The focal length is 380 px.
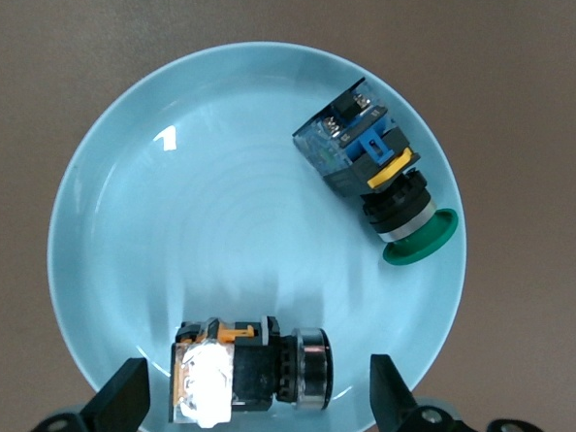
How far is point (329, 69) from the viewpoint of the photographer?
0.170m

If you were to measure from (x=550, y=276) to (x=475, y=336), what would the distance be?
0.058 m

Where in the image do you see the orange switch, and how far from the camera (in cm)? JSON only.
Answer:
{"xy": [249, 369], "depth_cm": 15.0}

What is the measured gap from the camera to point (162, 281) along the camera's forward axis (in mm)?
171

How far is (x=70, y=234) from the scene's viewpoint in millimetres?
152

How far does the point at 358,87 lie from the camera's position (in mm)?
154

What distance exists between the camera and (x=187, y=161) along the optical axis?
0.173 metres

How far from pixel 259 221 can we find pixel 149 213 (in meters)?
0.050

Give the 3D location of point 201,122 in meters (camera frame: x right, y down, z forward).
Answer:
(-0.040, -0.043, 0.173)

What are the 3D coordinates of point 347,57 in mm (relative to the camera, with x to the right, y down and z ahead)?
(30, -79, 189)

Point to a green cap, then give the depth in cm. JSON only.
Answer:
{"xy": [423, 240], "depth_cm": 16.8}

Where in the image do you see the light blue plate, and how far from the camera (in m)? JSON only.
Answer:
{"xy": [214, 228], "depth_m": 0.176}

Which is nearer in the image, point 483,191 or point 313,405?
point 313,405

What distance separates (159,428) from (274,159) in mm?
130

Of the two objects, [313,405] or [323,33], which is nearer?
[313,405]

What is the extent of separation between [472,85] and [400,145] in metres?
0.081

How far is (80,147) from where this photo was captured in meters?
0.146

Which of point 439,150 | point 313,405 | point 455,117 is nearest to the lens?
point 313,405

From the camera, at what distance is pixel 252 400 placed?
5.91 inches

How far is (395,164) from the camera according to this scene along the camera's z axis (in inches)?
6.08
